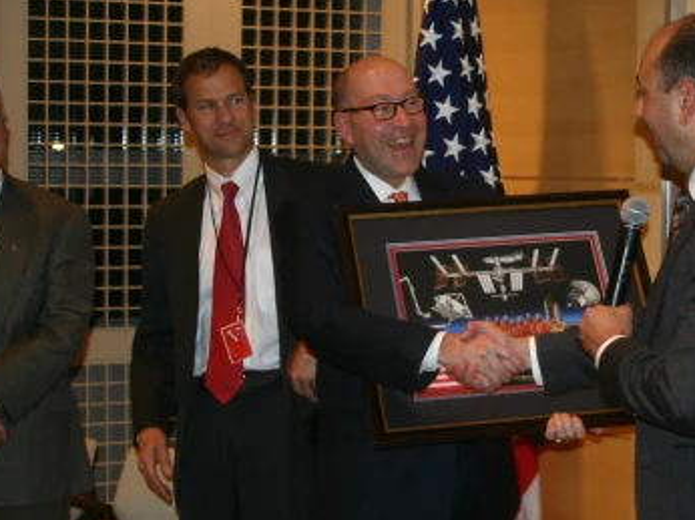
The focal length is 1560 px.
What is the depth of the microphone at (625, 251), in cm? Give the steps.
Edges: (637, 196), (617, 306)
Actual size parallel to the image plane ~ 24.3 cm
Size in the image = sqrt((637 - 617)**2 + (306 - 196)**2) = 112 px
Distance = focal length * actual size / size in the image = 1560 * 24.3 / 112 = 338.5 cm
